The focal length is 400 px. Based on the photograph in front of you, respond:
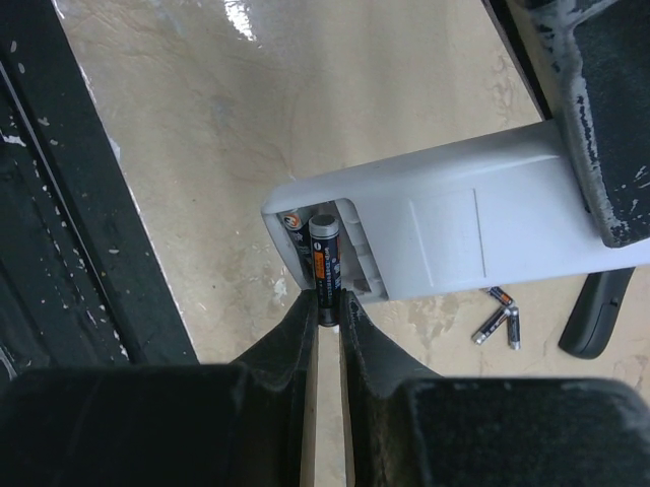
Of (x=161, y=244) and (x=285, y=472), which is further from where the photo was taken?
(x=161, y=244)

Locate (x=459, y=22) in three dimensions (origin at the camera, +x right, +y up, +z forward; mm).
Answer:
(95, 170, 297)

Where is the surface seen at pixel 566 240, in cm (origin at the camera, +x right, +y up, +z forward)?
(7.0, 0.3, 11.8)

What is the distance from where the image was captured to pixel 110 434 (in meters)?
0.030

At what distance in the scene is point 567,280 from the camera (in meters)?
0.394

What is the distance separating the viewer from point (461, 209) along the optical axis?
0.115 metres

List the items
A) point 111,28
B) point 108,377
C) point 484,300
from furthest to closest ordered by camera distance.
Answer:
point 484,300
point 111,28
point 108,377

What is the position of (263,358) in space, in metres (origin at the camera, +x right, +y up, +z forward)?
(-0.014, -0.022, 0.082)

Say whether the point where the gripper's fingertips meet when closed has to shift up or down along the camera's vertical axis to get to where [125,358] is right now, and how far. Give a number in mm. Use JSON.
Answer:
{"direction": "down", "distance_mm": 56}

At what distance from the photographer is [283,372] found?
0.241 feet

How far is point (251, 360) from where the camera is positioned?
0.081m

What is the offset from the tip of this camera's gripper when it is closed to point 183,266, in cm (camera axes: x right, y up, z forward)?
(-10.1, 0.7, 12.2)

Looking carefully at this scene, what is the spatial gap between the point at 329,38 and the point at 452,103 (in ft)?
0.355

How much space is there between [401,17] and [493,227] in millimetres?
228

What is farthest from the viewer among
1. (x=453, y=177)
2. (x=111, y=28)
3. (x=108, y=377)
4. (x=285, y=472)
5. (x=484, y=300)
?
(x=484, y=300)

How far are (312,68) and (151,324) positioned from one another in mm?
207

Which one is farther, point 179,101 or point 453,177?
point 179,101

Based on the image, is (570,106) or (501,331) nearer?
(570,106)

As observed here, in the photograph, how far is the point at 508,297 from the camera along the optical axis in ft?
1.187

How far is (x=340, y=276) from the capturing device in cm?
14.4

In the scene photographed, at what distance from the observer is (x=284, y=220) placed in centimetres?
13.1

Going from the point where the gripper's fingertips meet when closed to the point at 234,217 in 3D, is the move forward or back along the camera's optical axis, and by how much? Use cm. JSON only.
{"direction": "forward", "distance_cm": 12.6}

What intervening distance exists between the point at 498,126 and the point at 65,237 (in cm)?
32.7

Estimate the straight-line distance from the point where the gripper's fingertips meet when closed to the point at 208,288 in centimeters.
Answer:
15.7

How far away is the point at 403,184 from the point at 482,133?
24.9 centimetres

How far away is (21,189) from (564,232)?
0.901 ft

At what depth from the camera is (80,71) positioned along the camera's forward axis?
230 millimetres
